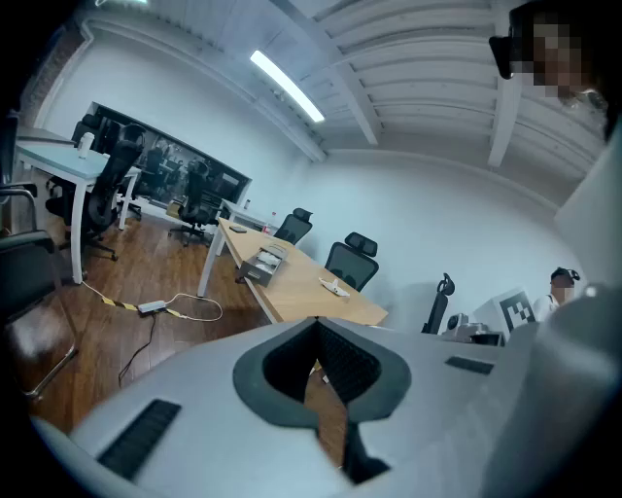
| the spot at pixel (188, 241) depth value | 5.8 feet. |
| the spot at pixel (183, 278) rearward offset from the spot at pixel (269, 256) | 1.7 feet. |
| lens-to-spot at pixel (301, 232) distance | 6.7 feet. |
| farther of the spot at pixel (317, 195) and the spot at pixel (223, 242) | The spot at pixel (317, 195). |
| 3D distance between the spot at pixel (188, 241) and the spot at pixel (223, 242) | 1.8 feet. |
